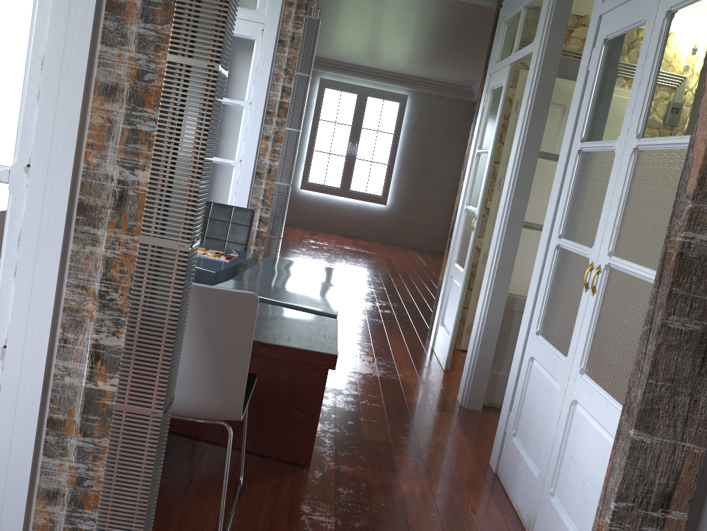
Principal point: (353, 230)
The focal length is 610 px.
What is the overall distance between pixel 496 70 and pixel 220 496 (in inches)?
134

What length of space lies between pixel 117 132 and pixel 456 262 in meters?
3.63

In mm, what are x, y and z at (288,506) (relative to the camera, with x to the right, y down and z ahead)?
(-249, 1059, 2357)

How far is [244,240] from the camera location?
3.93 m

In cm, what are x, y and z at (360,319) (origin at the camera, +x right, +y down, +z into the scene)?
(6, 77, 539)

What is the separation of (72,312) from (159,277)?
0.22m

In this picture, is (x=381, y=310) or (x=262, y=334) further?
(x=381, y=310)

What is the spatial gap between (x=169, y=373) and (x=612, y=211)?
5.50 feet

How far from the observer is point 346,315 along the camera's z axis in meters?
5.43

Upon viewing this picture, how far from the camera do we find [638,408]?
4.50 ft

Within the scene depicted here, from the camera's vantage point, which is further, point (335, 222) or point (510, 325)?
point (335, 222)

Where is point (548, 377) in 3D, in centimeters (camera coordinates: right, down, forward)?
(83, 62, 259)

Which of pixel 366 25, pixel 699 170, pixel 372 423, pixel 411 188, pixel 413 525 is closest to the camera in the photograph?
pixel 699 170

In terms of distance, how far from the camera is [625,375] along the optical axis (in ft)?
6.54

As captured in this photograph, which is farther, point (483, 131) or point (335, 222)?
point (335, 222)

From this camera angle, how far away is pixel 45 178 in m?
1.37

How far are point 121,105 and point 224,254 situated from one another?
2300mm

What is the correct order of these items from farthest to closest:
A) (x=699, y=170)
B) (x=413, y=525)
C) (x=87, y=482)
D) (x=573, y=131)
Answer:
1. (x=573, y=131)
2. (x=413, y=525)
3. (x=87, y=482)
4. (x=699, y=170)

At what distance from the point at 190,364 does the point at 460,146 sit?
9715mm

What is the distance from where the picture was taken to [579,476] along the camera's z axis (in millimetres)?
2166

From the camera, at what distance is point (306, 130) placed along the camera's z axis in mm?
10923

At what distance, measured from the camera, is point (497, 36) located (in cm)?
462

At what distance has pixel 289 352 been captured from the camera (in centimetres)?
218
